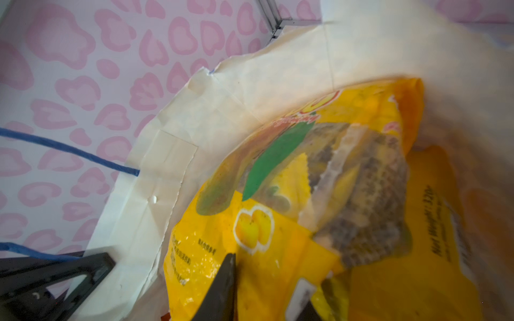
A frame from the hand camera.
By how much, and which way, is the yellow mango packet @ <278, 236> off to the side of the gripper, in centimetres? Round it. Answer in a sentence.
I need to move sideways to line up with the yellow mango packet @ <278, 236>, and the move is 1 centimetre to the right.
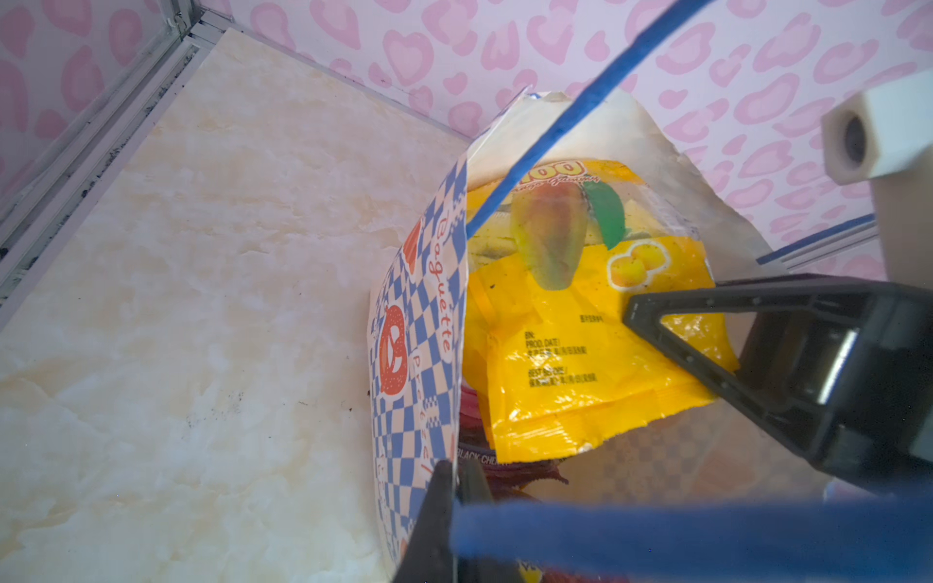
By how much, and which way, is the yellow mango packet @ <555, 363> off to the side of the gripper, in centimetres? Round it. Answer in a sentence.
I need to move sideways to line up with the yellow mango packet @ <555, 363>, and the move is 5 centimetres to the right.
